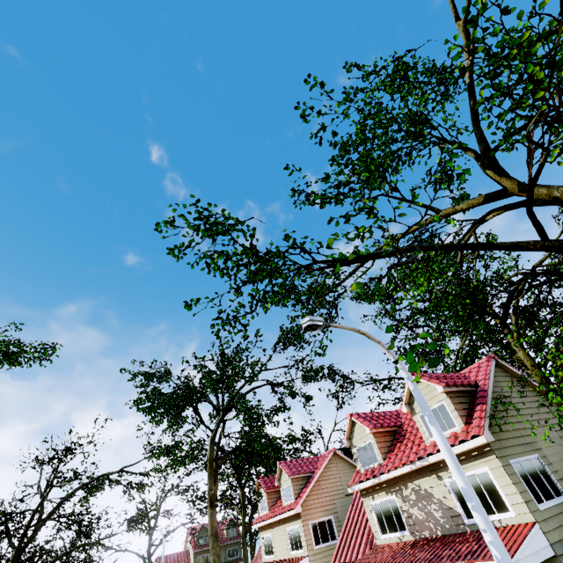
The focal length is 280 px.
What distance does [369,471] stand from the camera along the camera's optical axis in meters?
14.4

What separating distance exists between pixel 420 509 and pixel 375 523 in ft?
10.6

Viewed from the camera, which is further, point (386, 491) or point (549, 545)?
point (386, 491)

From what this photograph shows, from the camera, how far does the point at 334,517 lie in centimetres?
2009

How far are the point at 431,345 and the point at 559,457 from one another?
1379cm

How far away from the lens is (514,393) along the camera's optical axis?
12883 millimetres

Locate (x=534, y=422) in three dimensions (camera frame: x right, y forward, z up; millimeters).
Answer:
(10795, 12016, -6027)

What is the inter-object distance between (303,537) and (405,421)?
11.1m

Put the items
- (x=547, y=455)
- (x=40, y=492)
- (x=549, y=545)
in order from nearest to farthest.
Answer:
1. (x=549, y=545)
2. (x=547, y=455)
3. (x=40, y=492)

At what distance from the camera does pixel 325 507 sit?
2030 cm

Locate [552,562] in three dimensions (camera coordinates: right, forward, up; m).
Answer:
(7.90, 8.22, -8.21)

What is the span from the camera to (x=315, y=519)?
19.5 meters

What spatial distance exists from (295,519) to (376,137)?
79.3 ft

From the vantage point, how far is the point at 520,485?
9.37 m

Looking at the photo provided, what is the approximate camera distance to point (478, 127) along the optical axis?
1041 cm

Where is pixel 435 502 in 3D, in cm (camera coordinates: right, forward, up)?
(626, 1141, -897)

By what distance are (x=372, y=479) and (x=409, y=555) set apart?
3.21 metres

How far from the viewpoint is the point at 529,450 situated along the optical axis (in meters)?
10.7

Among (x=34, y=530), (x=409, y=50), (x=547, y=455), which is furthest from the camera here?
(x=409, y=50)

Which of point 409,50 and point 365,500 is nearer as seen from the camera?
point 365,500

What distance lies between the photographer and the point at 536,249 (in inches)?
313

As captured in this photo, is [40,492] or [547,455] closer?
[547,455]

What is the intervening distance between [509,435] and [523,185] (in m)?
9.27
